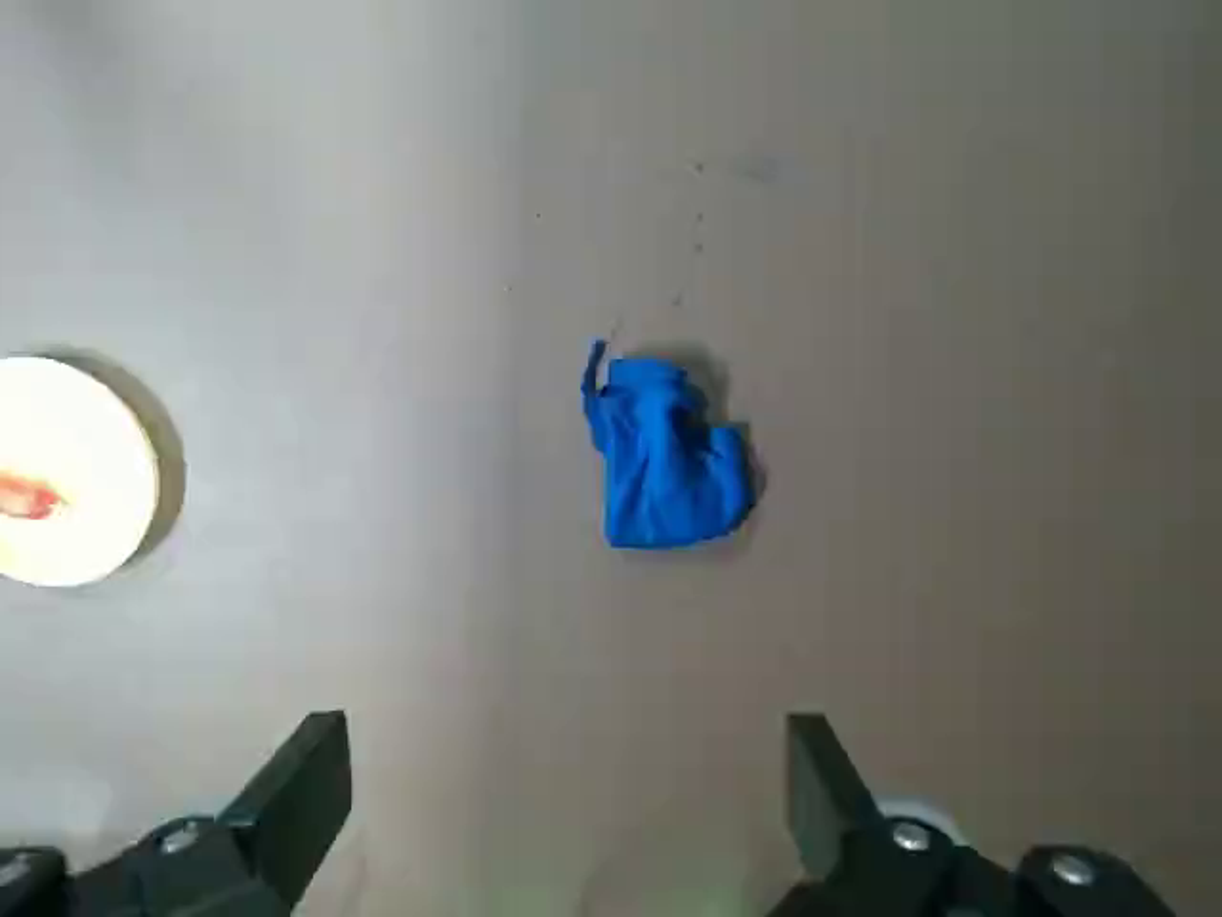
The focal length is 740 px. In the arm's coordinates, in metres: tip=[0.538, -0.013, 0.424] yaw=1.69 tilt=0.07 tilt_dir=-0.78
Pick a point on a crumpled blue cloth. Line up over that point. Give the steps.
Crumpled blue cloth: pixel (665, 455)
Where the gripper would land: (631, 450)
Gap right in the image ≈ 0.025 m
Gap up in the image ≈ -0.002 m
Image right, in the arm's axes = (cos(yaw), sin(yaw)) = (cos(1.69), sin(1.69)) = (-0.119, 0.993)
Image up, in the arm's axes = (-sin(yaw), cos(yaw)) = (-0.993, -0.119)
Move = gap right * image right + gap up * image up = 0.025 * (-0.119, 0.993) + (-0.002) * (-0.993, -0.119) = (-0.001, 0.025) m
New position = tip + move = (0.538, -0.013) + (-0.001, 0.025) = (0.537, 0.012) m
Distance to move = sqrt((-0.001)^2 + 0.025^2) = 0.025 m
Lined up before the move (within 0.02 m)? 0.025 >= 0.02, so no
